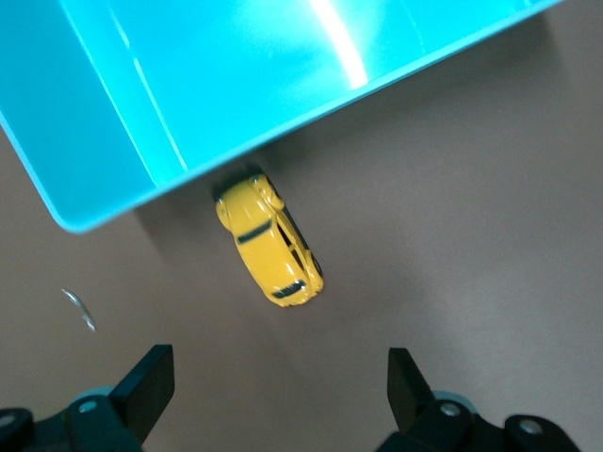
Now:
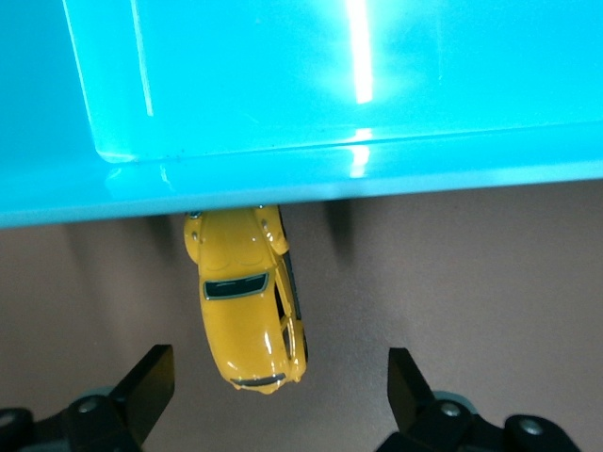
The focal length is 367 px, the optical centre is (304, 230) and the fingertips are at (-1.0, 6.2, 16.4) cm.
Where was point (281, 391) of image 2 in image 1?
[313, 303]
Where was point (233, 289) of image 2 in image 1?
[253, 235]
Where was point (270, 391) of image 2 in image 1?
[303, 300]
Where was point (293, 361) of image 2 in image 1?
[308, 273]
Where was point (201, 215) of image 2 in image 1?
[222, 197]
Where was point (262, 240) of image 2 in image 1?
[263, 201]
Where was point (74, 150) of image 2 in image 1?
[135, 176]
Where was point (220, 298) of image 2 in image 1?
[247, 242]
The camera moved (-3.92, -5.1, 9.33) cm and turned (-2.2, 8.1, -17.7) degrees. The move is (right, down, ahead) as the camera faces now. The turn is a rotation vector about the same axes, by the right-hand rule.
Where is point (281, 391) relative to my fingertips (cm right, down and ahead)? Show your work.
In image 1: (313, 303)
Lens distortion: small
Corrected for the turn = (313, 303) rotated by (2.2, -8.1, 17.7) degrees = (241, 281)
Shift in y = 281 - 391 = -110 px
Pixels from centre = 281 - 230 = 51 px
Depth = (focal length * move down - pixels from centre * move ahead) / shift = (367 * (-5.1) - 51 * 9.33) / (-110) = (-1871.7 - 475.83) / (-110) = -2347.53 / (-110) = 21.3 cm
Right of the camera = (x - centre x) * depth / focal length = (281 - 304) * 21.3 / 367 = -1.3 cm
Down from the camera = (y - centre y) * depth / focal length = (391 - 230) * 21.3 / 367 = 9.3 cm
From the fingertips = (right, down, depth) - fingertips = (-1.3, 9.3, 21.3) - (-1.0, 6.2, 16.4) = (-0.3, 3.1, 4.9) cm
Would closing now pinch that exact spot? no
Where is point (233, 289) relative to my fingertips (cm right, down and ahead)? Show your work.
In image 1: (253, 235)
Lens distortion: small
Corrected for the turn = (253, 235) rotated by (2.2, -8.1, 17.7) degrees = (203, 197)
Shift in y = 197 - 289 = -92 px
Pixels from centre = 197 - 230 = -33 px
Depth = (focal length * move down - pixels from centre * move ahead) / shift = (367 * (-5.1) - (-33) * 9.33) / (-92) = (-1871.7 - (-307.89)) / (-92) = -1563.81 / (-92) = 17.0 cm
Right of the camera = (x - centre x) * depth / focal length = (233 - 304) * 17.0 / 367 = -3.3 cm
Down from the camera = (y - centre y) * depth / focal length = (289 - 230) * 17.0 / 367 = 2.7 cm
From the fingertips = (right, down, depth) - fingertips = (-3.3, 2.7, 17.0) - (-1.0, 6.2, 16.4) = (-2.3, -3.5, 0.6) cm
Would closing now pinch that exact spot? no
